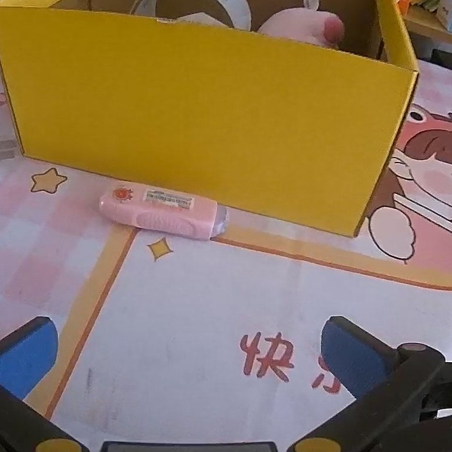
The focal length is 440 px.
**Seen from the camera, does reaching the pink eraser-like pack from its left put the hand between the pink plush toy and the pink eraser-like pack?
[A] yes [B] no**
[B]

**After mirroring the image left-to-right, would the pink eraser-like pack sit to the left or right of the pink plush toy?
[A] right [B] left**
[A]

